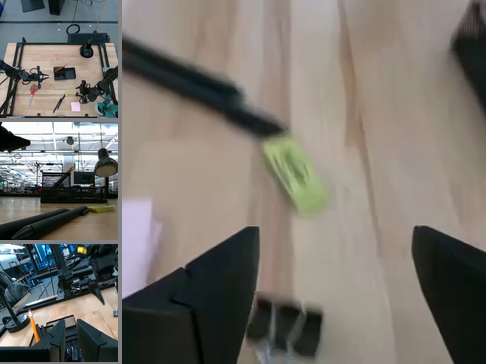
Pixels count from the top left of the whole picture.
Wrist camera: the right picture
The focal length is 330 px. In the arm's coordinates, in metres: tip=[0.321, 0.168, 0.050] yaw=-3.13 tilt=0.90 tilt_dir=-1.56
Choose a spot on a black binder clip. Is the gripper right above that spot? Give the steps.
Black binder clip: pixel (281, 323)
Where the gripper would land: (325, 286)
Gap right in the picture ≈ -0.021 m
Gap up in the picture ≈ -0.019 m
Picture right, in the arm's axes = (cos(yaw), sin(yaw)) = (cos(-3.13), sin(-3.13)) = (-1.000, -0.012)
Picture up, in the arm's axes = (-sin(yaw), cos(yaw)) = (0.012, -1.000)
Move = gap right × picture right + gap up × picture up = -0.021 × (-1.000, -0.012) + (-0.019) × (0.012, -1.000) = (0.021, 0.019) m
New position = tip + move = (0.321, 0.168) + (0.021, 0.019) = (0.342, 0.187) m
Length of the move = √(0.021² + 0.019²) = 0.028 m
Lined up (within 0.02 m)? 0.028 ≥ 0.02, so no
